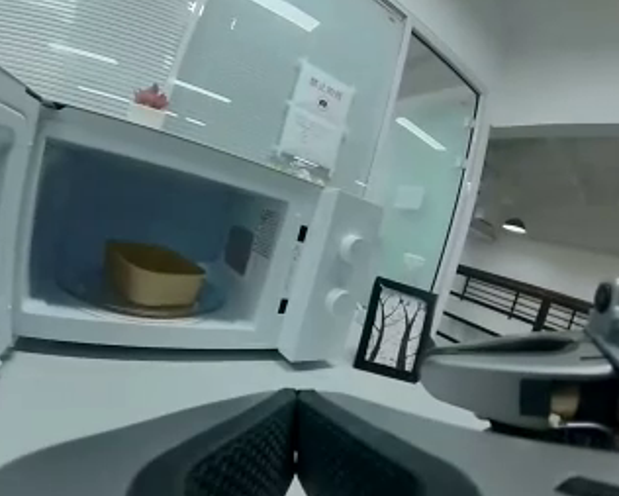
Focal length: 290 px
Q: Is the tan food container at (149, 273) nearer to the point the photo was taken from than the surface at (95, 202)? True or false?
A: true
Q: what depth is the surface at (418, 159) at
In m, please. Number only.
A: 1.984
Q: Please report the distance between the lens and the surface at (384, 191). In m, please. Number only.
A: 1.894
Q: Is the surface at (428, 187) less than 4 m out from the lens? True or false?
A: true
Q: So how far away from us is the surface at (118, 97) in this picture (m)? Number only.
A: 0.919
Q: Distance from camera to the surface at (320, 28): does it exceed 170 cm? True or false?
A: false
